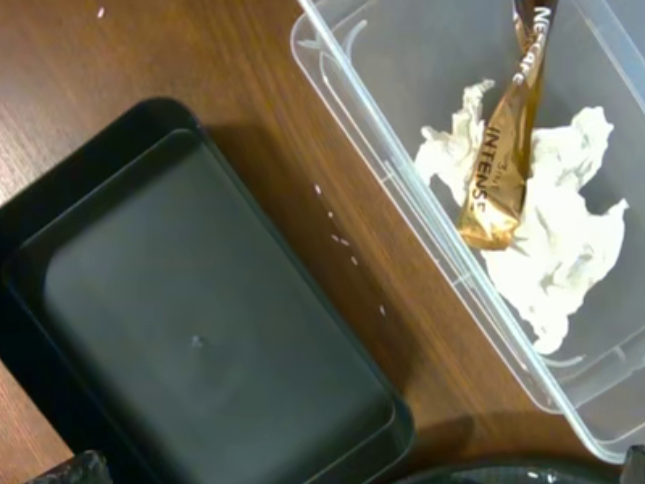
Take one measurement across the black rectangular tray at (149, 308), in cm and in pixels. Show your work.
Actual size: about 18.8 cm
Opposite edges: (63, 436), (297, 261)
Size in pixels = sqrt((297 - 63)^2 + (436 - 261)^2) = 292 px
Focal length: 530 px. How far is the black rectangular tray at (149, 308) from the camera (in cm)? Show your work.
Depth = focal length * actual size / size in pixels = 530 * 18.8 / 292 = 34.1 cm
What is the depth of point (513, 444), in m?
0.370
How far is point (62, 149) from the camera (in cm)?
35.3
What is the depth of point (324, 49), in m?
0.349
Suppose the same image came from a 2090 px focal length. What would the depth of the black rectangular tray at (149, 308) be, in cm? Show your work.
Depth = focal length * actual size / size in pixels = 2090 * 18.8 / 292 = 134.6 cm
